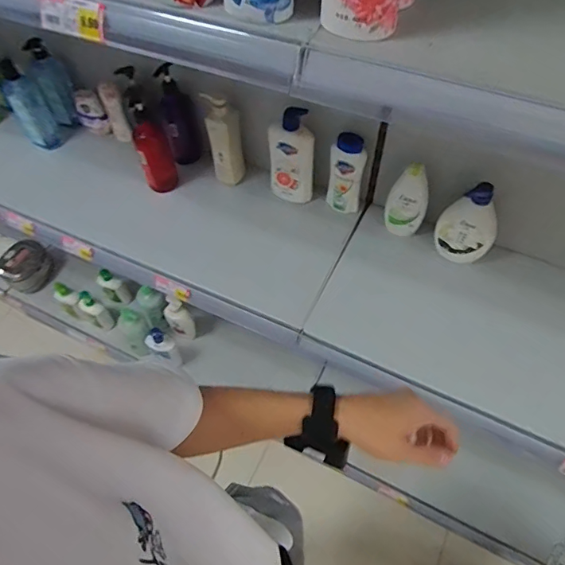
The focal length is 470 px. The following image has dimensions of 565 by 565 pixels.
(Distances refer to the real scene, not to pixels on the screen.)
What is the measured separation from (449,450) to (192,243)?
944 mm

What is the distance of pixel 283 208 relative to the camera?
118.2 centimetres

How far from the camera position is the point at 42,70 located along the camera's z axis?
3.786 feet

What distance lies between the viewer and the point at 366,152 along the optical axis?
970 mm

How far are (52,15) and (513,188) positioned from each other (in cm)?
78.3

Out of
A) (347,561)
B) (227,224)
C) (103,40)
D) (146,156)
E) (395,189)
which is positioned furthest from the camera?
(347,561)

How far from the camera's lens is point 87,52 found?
1.09 metres

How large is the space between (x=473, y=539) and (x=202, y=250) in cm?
111.8

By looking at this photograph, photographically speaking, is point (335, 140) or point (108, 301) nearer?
point (335, 140)

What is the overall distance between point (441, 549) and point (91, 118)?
1595mm

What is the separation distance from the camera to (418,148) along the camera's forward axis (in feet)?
2.89

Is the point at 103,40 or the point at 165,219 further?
the point at 165,219

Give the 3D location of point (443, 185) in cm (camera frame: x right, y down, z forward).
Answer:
(31.2, -19.0, 91.2)

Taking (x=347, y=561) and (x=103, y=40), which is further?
(x=347, y=561)

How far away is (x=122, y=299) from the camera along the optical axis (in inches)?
67.01

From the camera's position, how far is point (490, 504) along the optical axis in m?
1.33

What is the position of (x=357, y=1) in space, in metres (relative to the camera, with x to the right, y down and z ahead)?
(0.065, -0.245, 0.406)

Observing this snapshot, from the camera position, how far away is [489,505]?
4.375 feet

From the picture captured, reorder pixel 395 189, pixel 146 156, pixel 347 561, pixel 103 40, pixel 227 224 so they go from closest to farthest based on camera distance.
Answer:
pixel 103 40 → pixel 395 189 → pixel 146 156 → pixel 227 224 → pixel 347 561

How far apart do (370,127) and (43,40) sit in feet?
2.99

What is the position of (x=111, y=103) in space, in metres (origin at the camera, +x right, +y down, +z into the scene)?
(-0.450, -0.471, 1.203)

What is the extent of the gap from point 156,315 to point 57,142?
0.61m

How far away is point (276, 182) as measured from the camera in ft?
3.65
